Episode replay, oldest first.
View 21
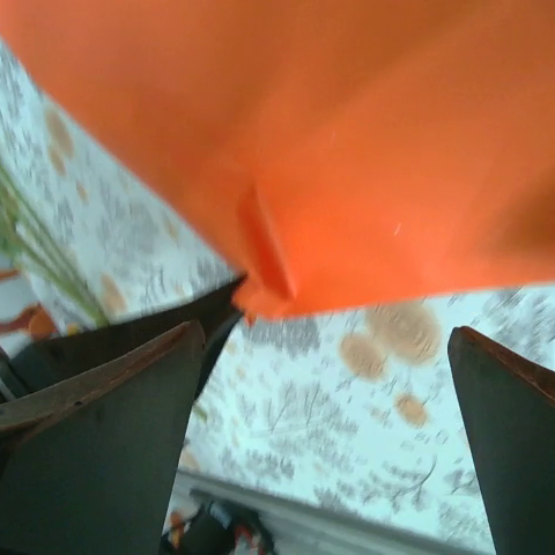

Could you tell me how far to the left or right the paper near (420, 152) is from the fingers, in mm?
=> Right: 34 millimetres.
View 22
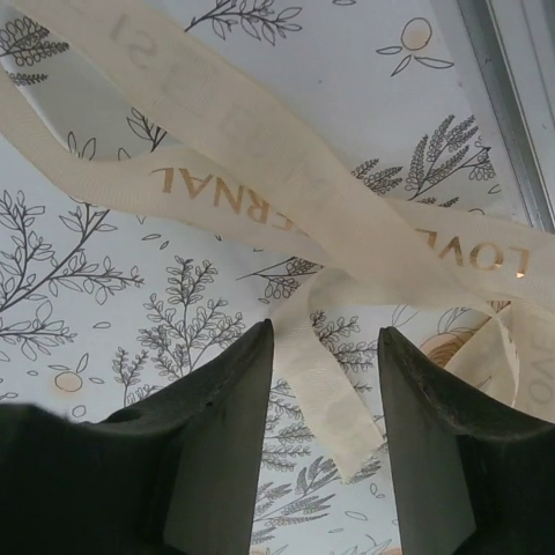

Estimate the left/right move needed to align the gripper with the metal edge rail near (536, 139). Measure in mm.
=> Right: 73 millimetres.
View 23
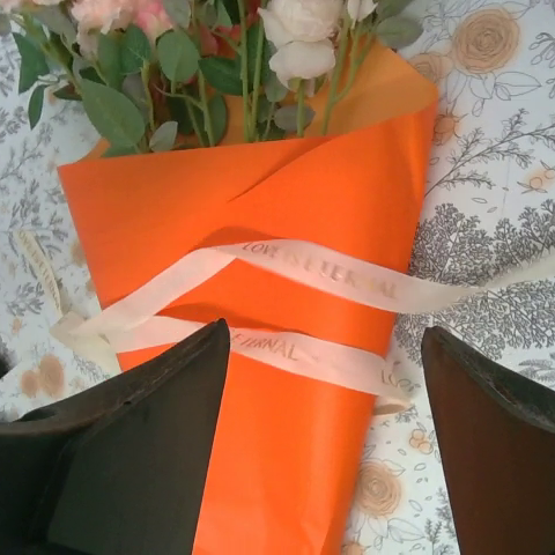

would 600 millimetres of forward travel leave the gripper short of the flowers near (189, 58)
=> No.
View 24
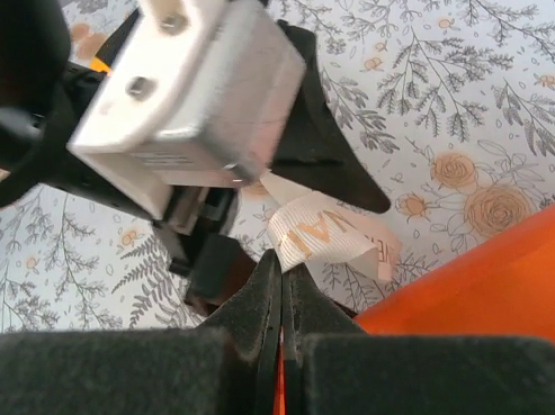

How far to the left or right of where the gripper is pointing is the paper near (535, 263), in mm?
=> Right: 98 millimetres.
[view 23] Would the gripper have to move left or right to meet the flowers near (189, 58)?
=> Left.
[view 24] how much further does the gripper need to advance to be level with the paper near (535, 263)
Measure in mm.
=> 13 millimetres.
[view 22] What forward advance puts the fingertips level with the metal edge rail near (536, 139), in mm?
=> 56 millimetres.
